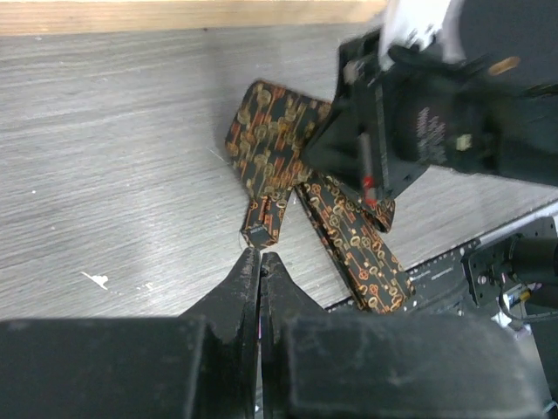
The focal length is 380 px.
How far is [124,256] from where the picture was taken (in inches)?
11.83

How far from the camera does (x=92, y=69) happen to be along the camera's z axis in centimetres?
29.4

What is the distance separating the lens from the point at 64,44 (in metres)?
0.285

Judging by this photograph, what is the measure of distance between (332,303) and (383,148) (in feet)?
0.721

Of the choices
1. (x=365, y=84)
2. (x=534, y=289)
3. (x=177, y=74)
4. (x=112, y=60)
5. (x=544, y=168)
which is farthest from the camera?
(x=534, y=289)

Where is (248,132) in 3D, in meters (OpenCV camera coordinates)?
(-0.025, -0.063, 0.307)

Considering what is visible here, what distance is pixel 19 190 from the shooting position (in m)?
0.268

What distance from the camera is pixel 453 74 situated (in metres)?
0.195

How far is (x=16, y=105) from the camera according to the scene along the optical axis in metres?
0.269

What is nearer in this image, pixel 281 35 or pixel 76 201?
pixel 76 201

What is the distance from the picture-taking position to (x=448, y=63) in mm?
205

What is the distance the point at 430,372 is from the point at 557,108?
0.159m

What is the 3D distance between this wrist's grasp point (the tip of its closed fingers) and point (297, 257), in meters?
0.229

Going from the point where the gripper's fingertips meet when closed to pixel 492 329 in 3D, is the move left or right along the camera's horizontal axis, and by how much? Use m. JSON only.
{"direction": "right", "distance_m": 0.027}

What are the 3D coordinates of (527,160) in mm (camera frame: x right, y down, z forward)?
(112, -22, 173)

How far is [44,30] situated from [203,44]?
0.412ft

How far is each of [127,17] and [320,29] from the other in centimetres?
19.9

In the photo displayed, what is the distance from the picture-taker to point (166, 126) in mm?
320

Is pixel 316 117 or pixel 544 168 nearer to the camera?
pixel 544 168

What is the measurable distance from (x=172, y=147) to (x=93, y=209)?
82 mm

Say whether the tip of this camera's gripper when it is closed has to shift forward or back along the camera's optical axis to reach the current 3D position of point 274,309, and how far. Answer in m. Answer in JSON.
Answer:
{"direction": "back", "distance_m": 0.064}

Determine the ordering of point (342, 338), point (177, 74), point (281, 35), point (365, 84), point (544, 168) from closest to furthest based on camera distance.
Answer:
point (342, 338)
point (544, 168)
point (365, 84)
point (177, 74)
point (281, 35)

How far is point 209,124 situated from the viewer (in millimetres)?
337

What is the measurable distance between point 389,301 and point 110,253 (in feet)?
0.881

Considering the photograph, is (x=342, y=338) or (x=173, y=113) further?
(x=173, y=113)

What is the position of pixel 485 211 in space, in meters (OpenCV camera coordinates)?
(0.274, 0.003, 0.510)

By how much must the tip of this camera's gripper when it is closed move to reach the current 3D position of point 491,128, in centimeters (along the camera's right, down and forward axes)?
(10.8, -5.7, 3.1)
